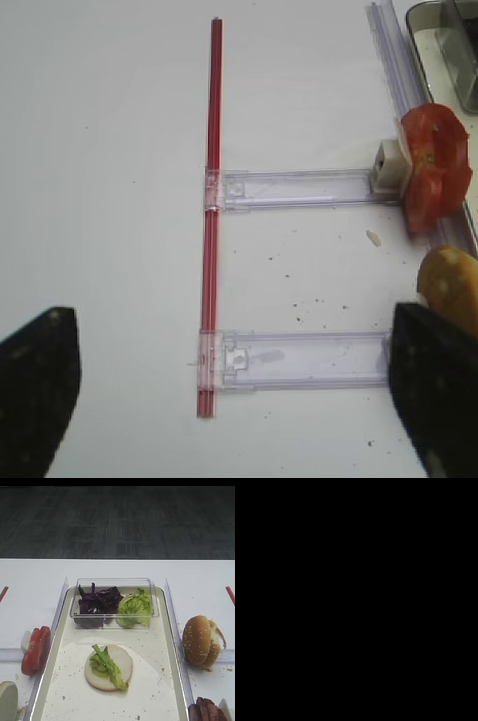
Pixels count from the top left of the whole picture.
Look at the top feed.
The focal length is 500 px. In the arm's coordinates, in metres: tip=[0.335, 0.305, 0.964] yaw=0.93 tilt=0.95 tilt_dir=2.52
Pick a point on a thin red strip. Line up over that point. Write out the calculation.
Thin red strip: pixel (212, 206)
Where the gripper would land: (240, 469)
Error right in the picture ≈ -0.019 m
Error up in the picture ≈ 0.189 m
Picture right, in the arm's axes = (cos(yaw), sin(yaw)) = (cos(0.93), sin(0.93)) = (0.598, 0.802)
Picture up, in the arm's axes = (-sin(yaw), cos(yaw)) = (-0.802, 0.598)
Move = error right × picture right + error up × picture up = -0.019 × (0.598, 0.802) + 0.189 × (-0.802, 0.598) = (-0.163, 0.098) m
Target = tip + move = (0.335, 0.305) + (-0.163, 0.098) = (0.172, 0.403) m
Distance to move = √((-0.163)² + 0.098²) = 0.190 m
Lined up to begin with (within 0.02 m)? 0.190 ≥ 0.02, so no
